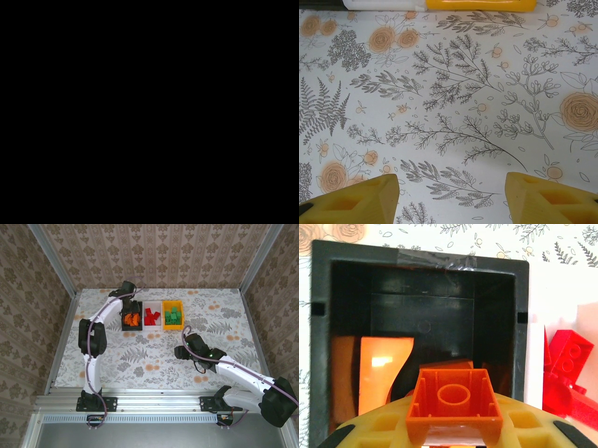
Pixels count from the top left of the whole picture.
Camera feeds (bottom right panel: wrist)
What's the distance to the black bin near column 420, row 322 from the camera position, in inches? 6.9 in
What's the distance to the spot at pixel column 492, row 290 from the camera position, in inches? 5.5 in
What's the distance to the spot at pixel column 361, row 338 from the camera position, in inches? 5.5 in
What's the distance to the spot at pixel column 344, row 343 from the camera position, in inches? 4.4 in
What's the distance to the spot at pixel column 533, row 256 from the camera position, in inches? 7.7 in
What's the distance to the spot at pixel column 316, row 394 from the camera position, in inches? 3.7 in
